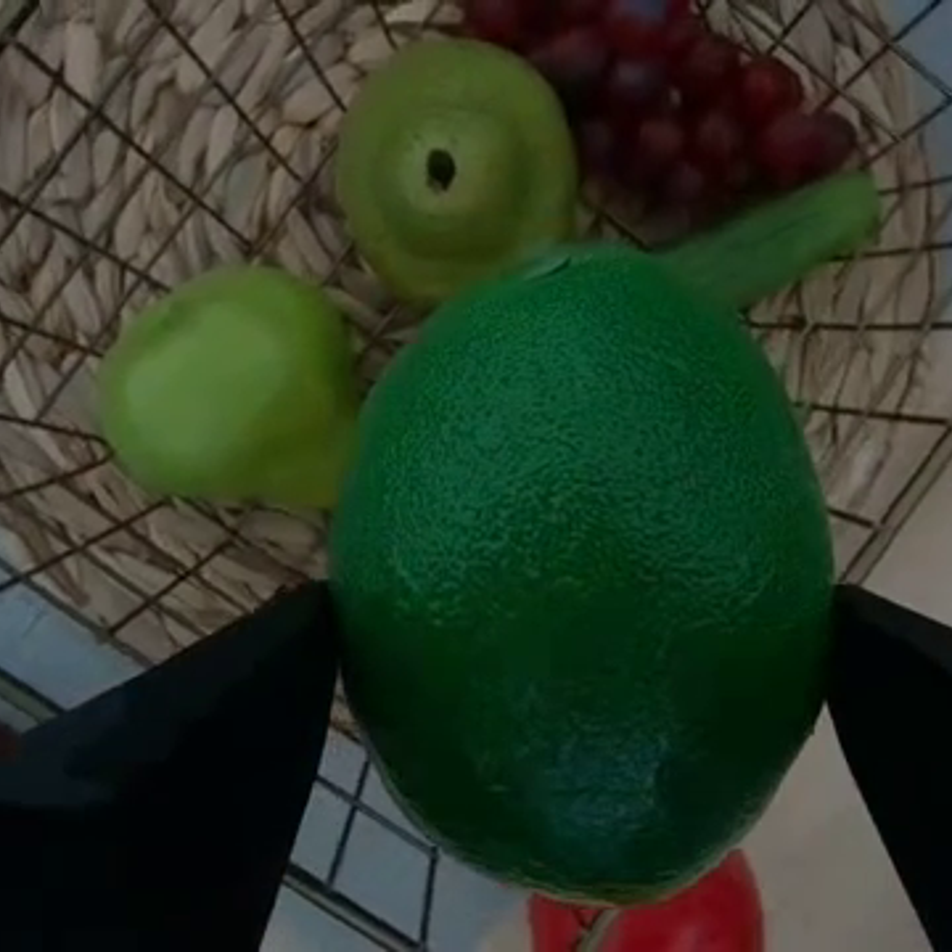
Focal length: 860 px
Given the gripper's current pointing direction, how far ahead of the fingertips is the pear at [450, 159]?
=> approximately 5.1 inches
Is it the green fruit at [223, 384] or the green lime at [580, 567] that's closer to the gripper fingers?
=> the green lime
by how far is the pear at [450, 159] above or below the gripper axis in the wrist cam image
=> 2.3 inches up
